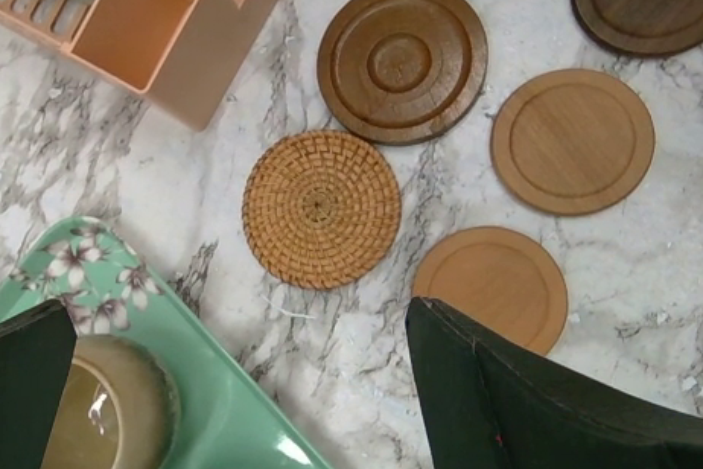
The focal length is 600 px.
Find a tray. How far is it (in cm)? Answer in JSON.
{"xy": [233, 434], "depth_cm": 40.0}
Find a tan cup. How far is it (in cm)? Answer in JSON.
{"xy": [128, 416], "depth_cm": 33.1}
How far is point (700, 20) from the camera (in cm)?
34.1
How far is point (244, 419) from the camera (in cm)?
39.8
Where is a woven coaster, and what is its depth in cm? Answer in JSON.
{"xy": [320, 210], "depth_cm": 39.7}
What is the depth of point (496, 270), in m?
0.361
